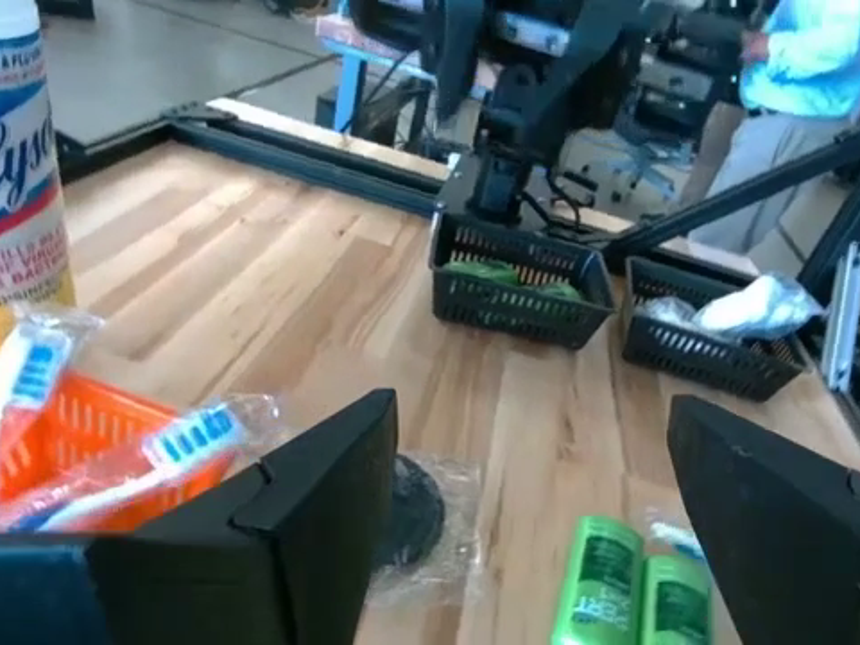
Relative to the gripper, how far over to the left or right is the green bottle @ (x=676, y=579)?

right: 90 mm

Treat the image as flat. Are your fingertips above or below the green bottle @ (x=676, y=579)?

above

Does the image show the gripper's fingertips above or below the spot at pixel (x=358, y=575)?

above

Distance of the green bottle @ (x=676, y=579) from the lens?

300 mm

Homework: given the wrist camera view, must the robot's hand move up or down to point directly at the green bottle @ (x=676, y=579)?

down

